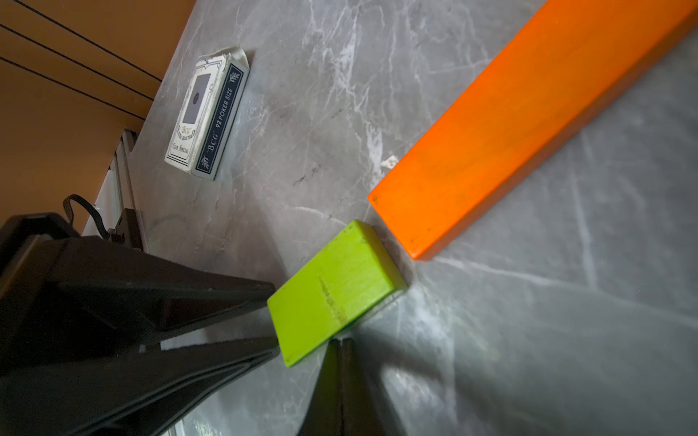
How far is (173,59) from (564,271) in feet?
1.506

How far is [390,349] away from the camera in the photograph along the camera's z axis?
9.0 centimetres

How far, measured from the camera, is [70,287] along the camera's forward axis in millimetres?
91

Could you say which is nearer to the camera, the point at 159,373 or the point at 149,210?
the point at 159,373

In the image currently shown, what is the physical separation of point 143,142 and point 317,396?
41.9 centimetres

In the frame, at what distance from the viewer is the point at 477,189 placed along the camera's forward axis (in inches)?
2.81

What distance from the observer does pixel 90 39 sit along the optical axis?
0.368 metres

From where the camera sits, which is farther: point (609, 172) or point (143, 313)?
point (143, 313)

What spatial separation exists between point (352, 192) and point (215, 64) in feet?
0.549

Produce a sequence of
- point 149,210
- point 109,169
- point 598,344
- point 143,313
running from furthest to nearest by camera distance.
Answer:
point 109,169
point 149,210
point 143,313
point 598,344

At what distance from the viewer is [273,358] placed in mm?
121

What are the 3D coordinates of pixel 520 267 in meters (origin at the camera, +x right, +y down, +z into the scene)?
(0.053, 0.015, 0.073)

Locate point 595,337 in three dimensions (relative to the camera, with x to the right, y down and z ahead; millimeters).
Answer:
(64, 29, 61)

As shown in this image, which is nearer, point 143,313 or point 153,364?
point 153,364

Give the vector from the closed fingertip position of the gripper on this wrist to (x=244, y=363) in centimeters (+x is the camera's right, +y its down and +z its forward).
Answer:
(-4.4, 1.1, 1.3)

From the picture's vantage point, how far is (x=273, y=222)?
14.4 cm

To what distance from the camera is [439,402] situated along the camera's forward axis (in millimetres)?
78

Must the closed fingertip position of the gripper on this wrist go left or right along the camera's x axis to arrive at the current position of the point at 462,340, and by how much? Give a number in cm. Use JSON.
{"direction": "right", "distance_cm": 3.8}

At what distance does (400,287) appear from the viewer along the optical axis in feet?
0.282

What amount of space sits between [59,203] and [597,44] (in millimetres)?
681

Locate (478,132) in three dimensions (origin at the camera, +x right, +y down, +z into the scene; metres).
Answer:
(0.042, -0.023, 0.074)

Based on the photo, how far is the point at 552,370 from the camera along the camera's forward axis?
64 mm

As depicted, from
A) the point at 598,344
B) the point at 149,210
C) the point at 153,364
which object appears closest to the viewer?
the point at 598,344

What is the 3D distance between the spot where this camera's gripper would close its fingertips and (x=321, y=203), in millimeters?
64

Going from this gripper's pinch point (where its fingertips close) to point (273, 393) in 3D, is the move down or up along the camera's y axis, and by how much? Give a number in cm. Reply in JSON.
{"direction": "down", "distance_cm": 3.1}

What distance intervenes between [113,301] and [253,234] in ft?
0.226

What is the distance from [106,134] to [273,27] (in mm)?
432
